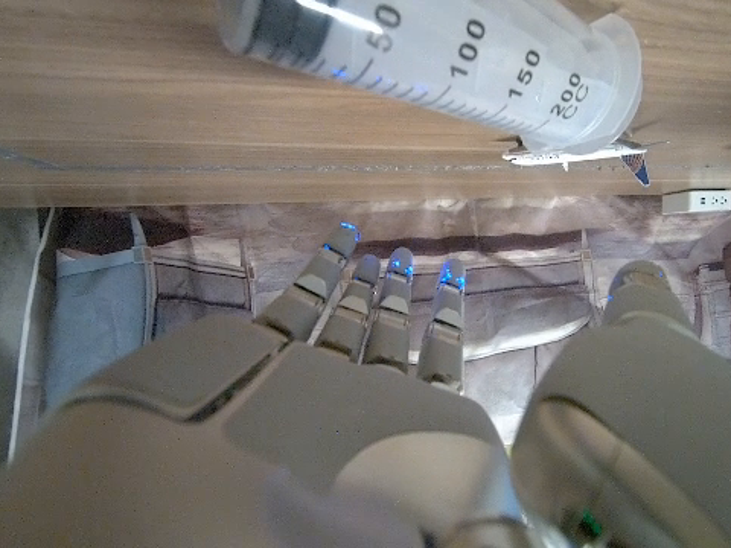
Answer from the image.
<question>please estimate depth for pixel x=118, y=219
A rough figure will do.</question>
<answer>About 26 inches.</answer>
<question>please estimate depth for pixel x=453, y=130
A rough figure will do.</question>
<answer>About 12 inches.</answer>
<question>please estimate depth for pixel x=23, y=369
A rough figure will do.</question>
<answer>About 23 inches.</answer>
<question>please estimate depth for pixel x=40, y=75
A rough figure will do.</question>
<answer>About 8 inches.</answer>
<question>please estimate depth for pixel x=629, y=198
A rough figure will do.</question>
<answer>About 29 inches.</answer>
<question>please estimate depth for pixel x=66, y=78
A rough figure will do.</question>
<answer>About 8 inches.</answer>
